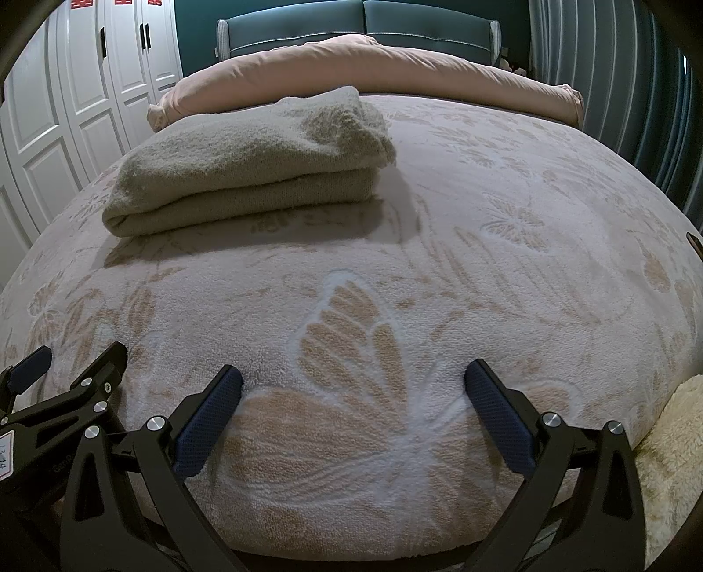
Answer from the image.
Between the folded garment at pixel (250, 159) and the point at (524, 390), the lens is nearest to the point at (524, 390).
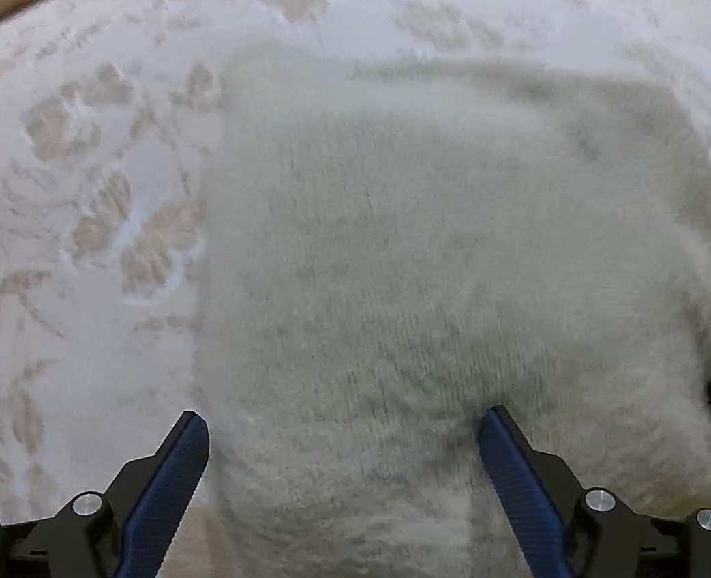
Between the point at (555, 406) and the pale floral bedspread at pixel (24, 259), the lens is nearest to the point at (555, 406).
